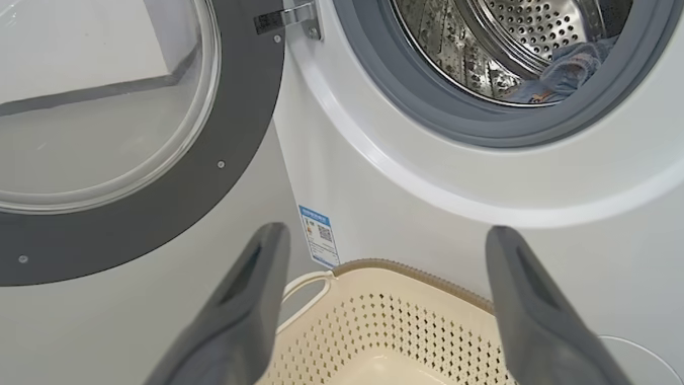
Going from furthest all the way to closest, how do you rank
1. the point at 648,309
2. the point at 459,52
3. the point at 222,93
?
the point at 459,52 > the point at 222,93 > the point at 648,309

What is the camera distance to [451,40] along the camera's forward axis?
701 millimetres

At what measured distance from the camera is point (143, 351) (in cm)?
71.6

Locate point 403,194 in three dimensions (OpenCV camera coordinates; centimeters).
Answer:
(7.1, 0.2, 56.4)

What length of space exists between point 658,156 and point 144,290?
29.57 inches

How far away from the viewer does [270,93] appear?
53.5 centimetres

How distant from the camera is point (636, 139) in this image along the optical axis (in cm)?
37.5

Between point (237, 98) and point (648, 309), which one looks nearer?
point (648, 309)

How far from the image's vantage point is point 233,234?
92.6 cm

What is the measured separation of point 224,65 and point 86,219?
7.52 inches

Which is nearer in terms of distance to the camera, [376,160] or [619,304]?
[619,304]

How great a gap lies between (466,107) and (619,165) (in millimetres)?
159

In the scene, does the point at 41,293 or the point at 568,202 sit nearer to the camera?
the point at 568,202

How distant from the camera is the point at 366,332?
63.4cm

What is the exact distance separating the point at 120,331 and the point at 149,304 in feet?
0.185

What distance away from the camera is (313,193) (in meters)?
0.693

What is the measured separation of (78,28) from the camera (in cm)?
40.0

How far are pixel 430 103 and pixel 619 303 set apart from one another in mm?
259

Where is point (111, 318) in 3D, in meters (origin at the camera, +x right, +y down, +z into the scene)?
(-0.348, 0.191, 0.790)

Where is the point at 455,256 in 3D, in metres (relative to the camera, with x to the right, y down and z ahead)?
(0.131, 0.073, 0.564)

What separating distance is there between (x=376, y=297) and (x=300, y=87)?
27.1 cm

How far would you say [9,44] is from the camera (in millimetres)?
380

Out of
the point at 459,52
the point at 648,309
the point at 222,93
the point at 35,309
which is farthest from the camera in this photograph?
the point at 35,309
